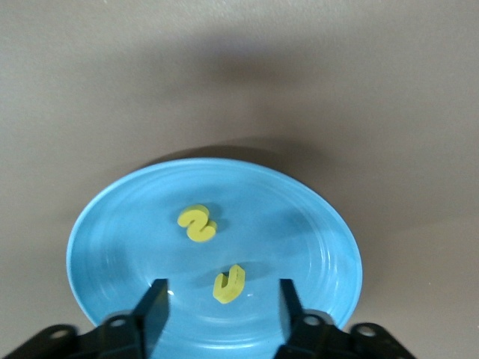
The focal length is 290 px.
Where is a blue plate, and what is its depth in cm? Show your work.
Position in the image: (280, 231)
Edges: (67, 258), (359, 258)
Span in pixels = 359 - 67 = 292 px
True span ≈ 18.7 cm
Depth = focal length · true span / span in pixels = 290 · 18.7 / 292 = 18.6 cm
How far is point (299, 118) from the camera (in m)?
0.170
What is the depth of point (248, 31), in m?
0.150
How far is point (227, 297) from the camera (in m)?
0.200
